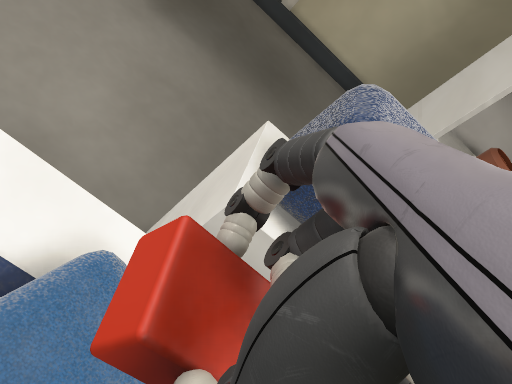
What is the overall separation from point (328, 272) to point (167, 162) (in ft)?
4.776

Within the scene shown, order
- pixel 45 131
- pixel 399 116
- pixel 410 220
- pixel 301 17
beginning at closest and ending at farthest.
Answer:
pixel 410 220 → pixel 399 116 → pixel 45 131 → pixel 301 17

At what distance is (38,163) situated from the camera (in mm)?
397

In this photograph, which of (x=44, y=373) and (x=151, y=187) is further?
(x=151, y=187)

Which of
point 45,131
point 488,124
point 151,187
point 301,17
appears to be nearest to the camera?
point 45,131

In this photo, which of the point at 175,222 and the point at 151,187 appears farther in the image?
the point at 151,187

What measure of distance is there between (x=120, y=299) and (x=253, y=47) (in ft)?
7.466

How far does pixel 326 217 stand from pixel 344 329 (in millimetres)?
75

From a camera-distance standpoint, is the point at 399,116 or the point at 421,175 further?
the point at 399,116

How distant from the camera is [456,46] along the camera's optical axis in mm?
2456

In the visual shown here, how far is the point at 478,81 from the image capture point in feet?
5.462

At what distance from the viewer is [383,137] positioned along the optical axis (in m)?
0.102

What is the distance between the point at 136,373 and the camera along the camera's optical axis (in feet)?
0.472

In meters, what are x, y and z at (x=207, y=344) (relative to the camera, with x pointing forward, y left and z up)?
(0.141, 0.016, -0.050)

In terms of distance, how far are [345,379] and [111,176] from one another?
1328 mm

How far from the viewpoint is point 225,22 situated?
2219mm

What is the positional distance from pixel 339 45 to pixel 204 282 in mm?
2694

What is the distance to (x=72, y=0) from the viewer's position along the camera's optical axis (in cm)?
158.8

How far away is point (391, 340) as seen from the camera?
0.238 ft

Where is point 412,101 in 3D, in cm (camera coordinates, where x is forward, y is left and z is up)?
(273.2, -99.3, 57.4)

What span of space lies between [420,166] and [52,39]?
1610 mm

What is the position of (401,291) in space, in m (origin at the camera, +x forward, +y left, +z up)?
(0.067, -0.022, -0.015)

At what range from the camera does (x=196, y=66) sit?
6.147 ft
